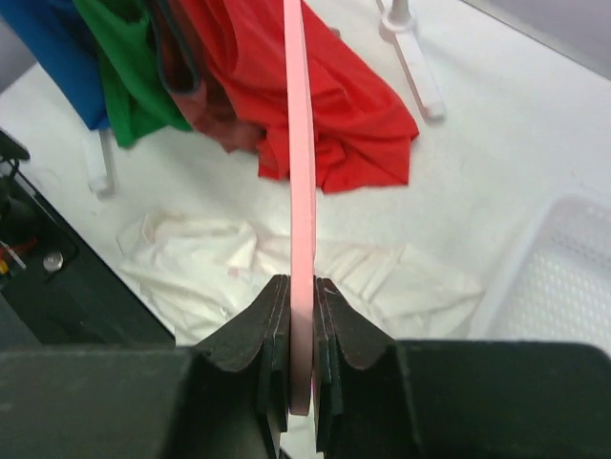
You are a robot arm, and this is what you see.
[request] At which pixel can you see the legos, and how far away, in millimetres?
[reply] not visible
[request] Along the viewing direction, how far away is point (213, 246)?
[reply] roughly 446mm
